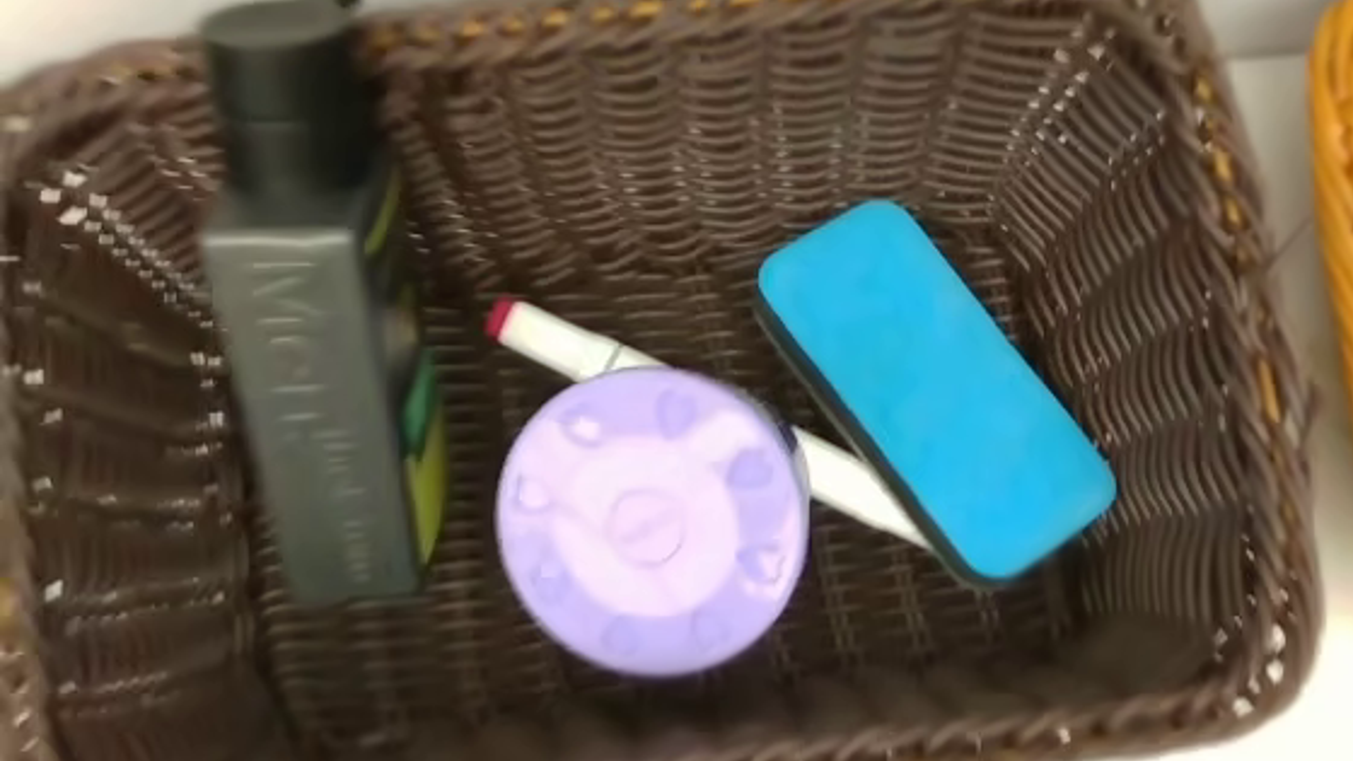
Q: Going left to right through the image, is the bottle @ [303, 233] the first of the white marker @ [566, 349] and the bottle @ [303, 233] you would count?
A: yes
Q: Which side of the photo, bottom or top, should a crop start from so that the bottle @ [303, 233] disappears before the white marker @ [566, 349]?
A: top
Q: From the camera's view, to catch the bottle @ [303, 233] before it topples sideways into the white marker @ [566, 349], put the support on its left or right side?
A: right
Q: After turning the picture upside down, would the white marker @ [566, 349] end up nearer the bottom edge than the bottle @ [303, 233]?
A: no
